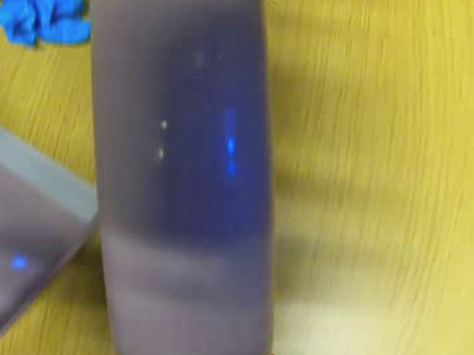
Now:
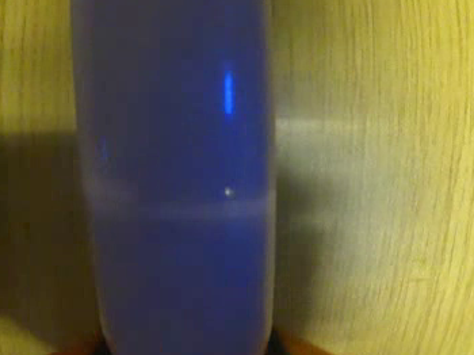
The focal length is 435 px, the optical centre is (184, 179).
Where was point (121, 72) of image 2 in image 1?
moved
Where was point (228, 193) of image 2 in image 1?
moved
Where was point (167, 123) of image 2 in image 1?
moved
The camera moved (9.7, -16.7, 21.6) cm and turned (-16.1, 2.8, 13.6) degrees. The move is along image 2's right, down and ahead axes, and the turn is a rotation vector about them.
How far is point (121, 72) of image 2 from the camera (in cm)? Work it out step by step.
Same point in image 1: it moved, so can't triangulate
Depth ≈ 8.3 cm
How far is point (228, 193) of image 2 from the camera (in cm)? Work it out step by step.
Same point in image 1: it moved, so can't triangulate
Depth ≈ 8.8 cm
